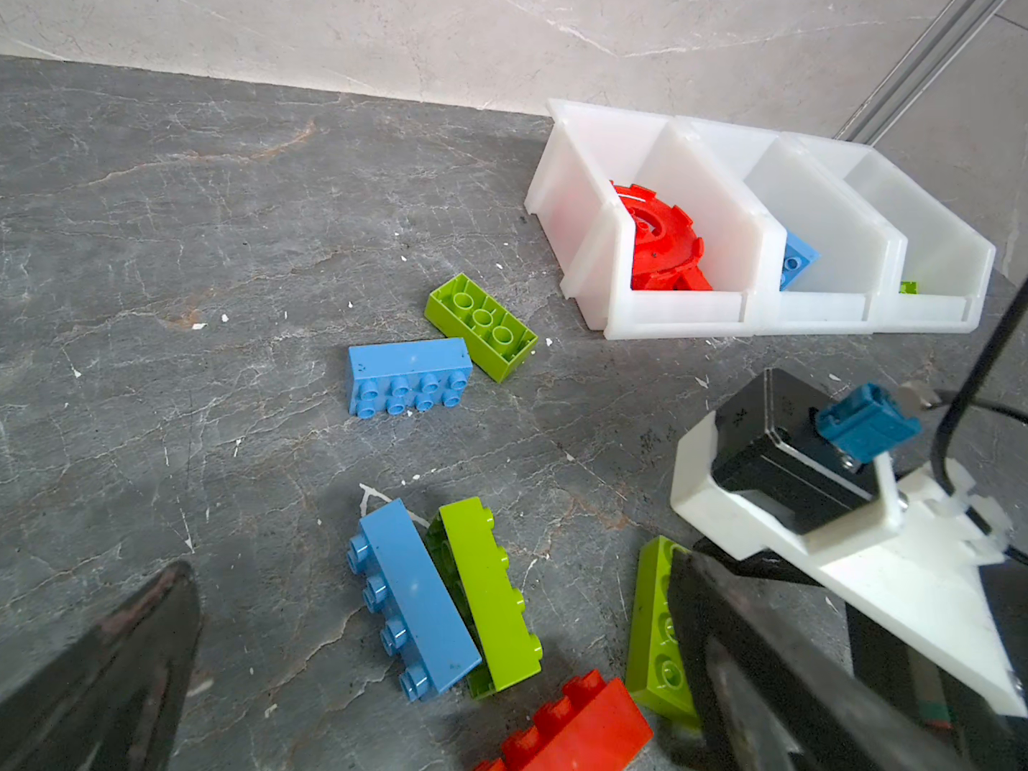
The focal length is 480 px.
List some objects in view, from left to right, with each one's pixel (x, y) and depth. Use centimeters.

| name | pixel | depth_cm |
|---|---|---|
| blue toy brick | [392, 378] | 24.4 |
| blue toy brick | [424, 627] | 17.8 |
| green toy brick | [464, 549] | 19.8 |
| green toy brick | [497, 343] | 28.5 |
| green toy brick | [655, 677] | 19.6 |
| red toy brick | [668, 251] | 34.8 |
| blue toy brick | [799, 255] | 35.6 |
| white plastic bin | [801, 233] | 41.4 |

